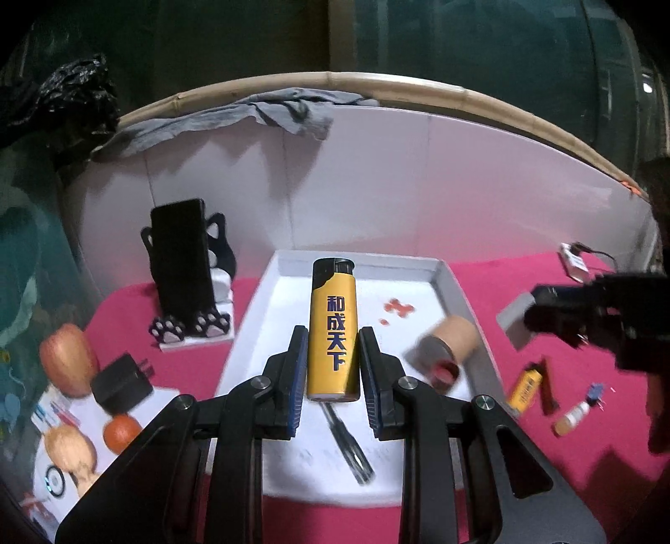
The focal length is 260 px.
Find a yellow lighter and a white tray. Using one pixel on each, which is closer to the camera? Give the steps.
Yellow lighter: pixel (333, 380), depth ≈ 10.3 cm
White tray: pixel (308, 467), depth ≈ 16.9 cm
Depths: 10.3 < 16.9
Answer: yellow lighter
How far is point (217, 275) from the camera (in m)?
0.312
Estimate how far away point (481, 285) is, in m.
0.374
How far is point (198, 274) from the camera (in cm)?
27.2
